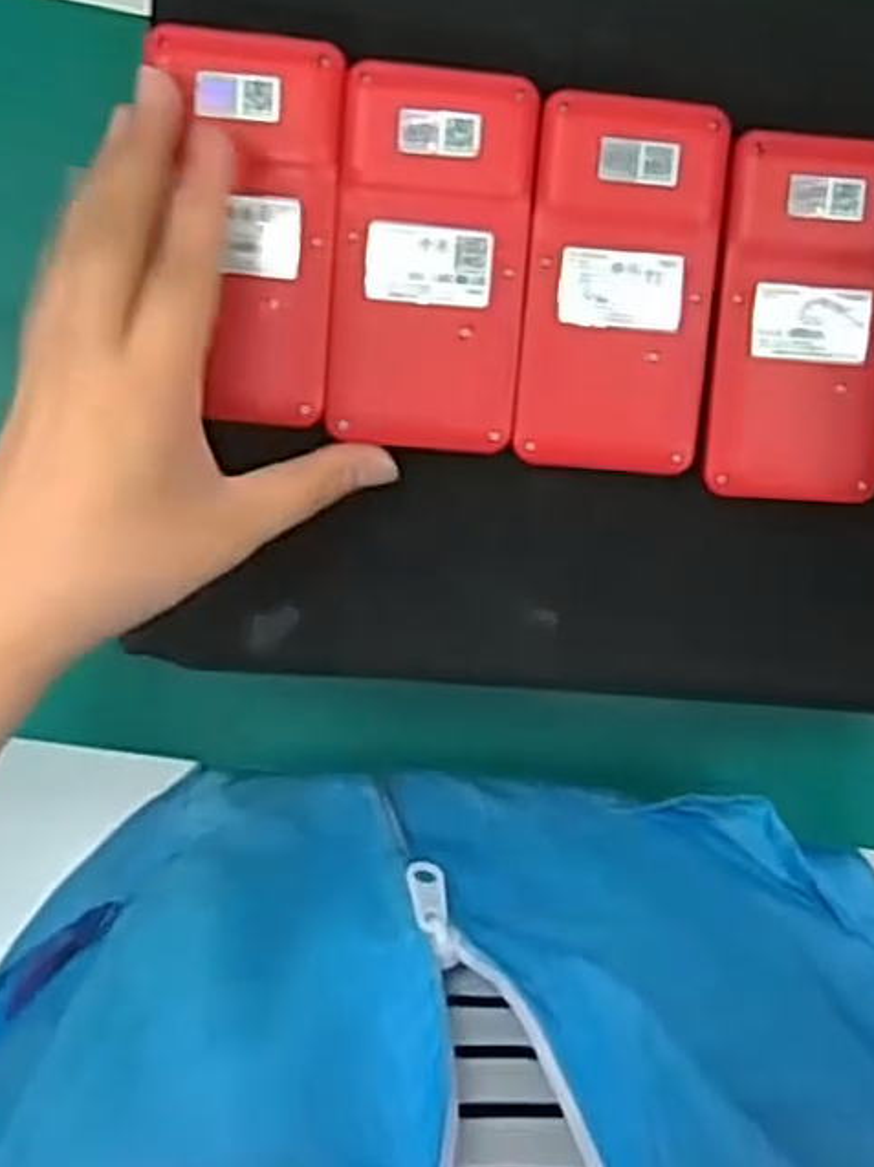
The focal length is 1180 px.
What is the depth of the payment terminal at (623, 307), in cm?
39.1
